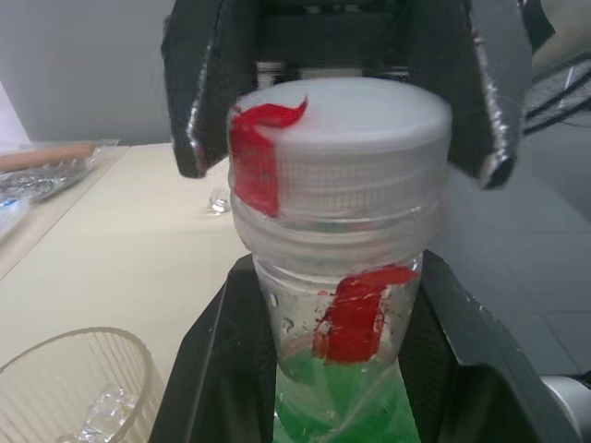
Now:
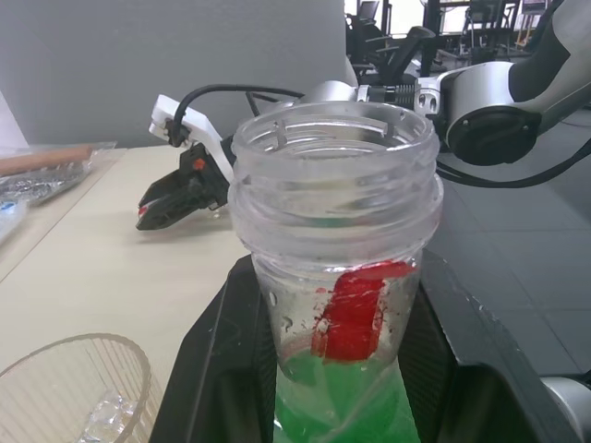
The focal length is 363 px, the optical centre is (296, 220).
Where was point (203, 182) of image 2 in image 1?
moved
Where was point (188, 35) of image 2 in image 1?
hidden
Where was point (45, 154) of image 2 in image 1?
[48, 151]
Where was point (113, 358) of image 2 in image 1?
[115, 352]
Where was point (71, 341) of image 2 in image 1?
[74, 335]
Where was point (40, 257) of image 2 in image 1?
[42, 252]
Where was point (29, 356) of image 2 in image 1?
[33, 349]
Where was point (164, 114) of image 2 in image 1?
moved
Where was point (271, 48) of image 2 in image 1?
hidden
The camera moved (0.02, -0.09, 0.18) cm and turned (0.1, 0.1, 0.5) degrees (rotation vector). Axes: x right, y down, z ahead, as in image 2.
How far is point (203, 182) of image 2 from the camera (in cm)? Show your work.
In image 1: it moved, so can't triangulate
Depth ≈ 34.5 cm
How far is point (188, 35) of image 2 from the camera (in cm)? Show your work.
In image 1: hidden, so can't triangulate
Depth ≈ 56.9 cm
